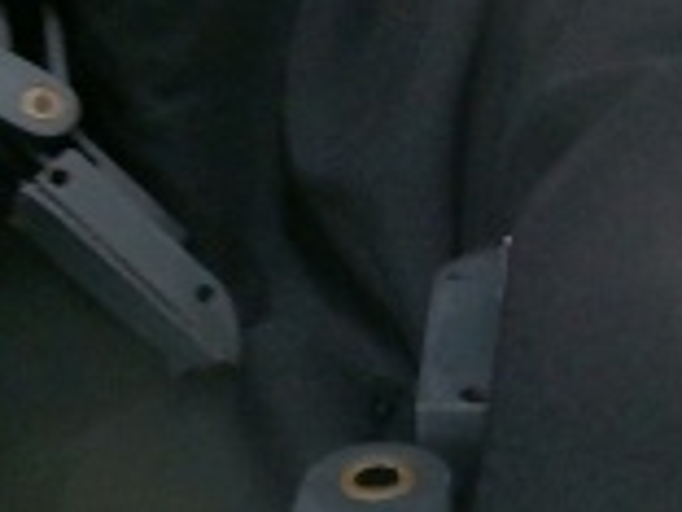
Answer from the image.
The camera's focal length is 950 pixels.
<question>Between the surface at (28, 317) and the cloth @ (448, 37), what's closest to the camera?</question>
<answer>The cloth @ (448, 37).</answer>
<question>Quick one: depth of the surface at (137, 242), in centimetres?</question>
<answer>14.3 centimetres.</answer>
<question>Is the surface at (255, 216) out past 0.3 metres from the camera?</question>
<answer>Nope.</answer>
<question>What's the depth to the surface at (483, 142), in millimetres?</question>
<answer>131 millimetres.</answer>
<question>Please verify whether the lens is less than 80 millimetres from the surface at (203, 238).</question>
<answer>Nope.</answer>
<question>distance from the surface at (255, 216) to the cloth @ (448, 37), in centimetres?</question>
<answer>4.6 centimetres.</answer>
